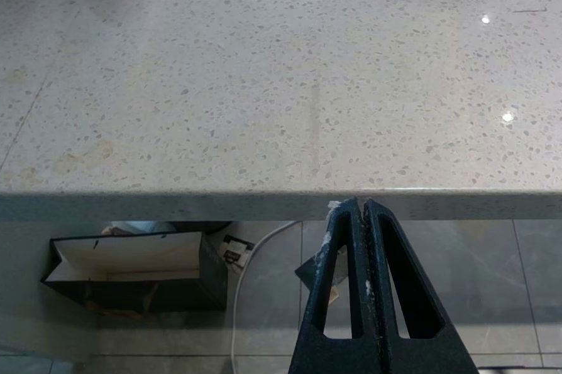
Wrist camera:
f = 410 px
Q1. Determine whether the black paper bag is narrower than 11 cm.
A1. No.

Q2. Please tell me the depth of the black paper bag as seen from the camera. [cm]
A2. Somewhere near 86.0 cm.

